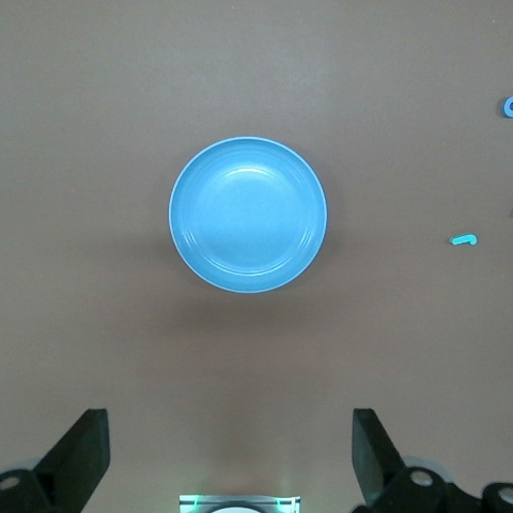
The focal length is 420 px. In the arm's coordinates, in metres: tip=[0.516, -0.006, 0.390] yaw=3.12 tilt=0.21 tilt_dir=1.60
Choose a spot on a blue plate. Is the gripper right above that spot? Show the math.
Blue plate: at (248, 214)
Spot straight below the gripper: (245, 221)
Gap right in the picture ≈ 0.004 m
Gap up in the picture ≈ 0.010 m
Picture right, in the arm's axes = (cos(yaw), sin(yaw)) = (cos(3.12), sin(3.12)) = (-1.000, 0.022)
Picture up, in the arm's axes = (-sin(yaw), cos(yaw)) = (-0.022, -1.000)
Move = gap right · picture right + gap up · picture up = 0.004 · (-1.000, 0.022) + 0.010 · (-0.022, -1.000) = (-0.004, -0.010) m
Target = tip + move = (0.516, -0.006) + (-0.004, -0.010) = (0.512, -0.016) m
Distance to move = √((-0.004)² + (-0.010)²) = 0.011 m
Lined up (within 0.02 m)? 0.011 < 0.02, so yes
